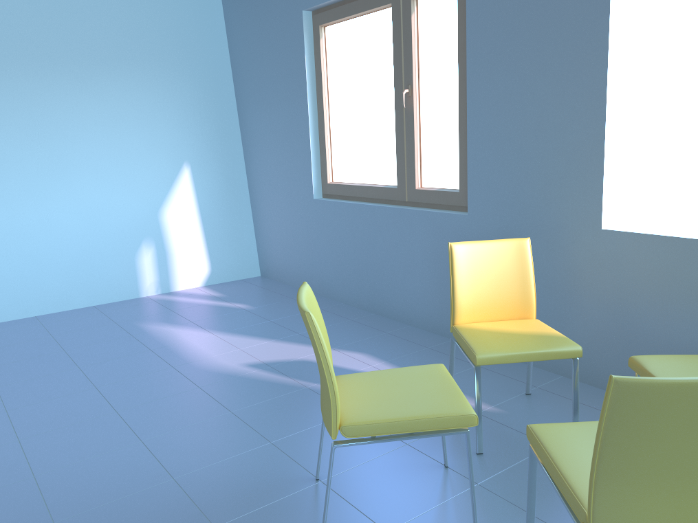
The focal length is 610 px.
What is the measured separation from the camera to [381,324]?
12.3 ft

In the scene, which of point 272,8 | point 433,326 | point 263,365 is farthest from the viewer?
point 272,8

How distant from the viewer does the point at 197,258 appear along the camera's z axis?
4.89 m

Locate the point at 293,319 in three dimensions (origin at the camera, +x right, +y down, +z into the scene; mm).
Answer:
(-354, 376, 3925)

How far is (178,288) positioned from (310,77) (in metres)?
1.95

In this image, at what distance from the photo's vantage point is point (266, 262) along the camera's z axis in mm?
5095

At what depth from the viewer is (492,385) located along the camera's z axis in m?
2.79

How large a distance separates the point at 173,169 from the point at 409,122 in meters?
2.14

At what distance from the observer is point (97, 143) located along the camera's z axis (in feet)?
14.6

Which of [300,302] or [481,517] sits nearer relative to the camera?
[300,302]

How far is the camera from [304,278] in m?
4.63

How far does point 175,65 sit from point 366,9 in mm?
1849

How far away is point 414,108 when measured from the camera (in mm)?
3448

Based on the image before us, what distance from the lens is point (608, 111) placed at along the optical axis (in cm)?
248

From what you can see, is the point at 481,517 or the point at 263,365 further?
the point at 263,365

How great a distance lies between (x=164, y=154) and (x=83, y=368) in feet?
6.70

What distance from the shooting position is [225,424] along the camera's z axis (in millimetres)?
2530

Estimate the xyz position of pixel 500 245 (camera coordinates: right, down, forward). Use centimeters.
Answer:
(63, -7, 252)

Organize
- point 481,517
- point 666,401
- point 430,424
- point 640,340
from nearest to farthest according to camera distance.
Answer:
point 666,401 < point 430,424 < point 481,517 < point 640,340

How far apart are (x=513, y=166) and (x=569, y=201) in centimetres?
34

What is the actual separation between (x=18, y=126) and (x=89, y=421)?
2499 millimetres

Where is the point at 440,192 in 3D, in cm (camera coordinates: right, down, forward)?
(51, -38, 338)

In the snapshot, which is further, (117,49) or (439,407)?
(117,49)
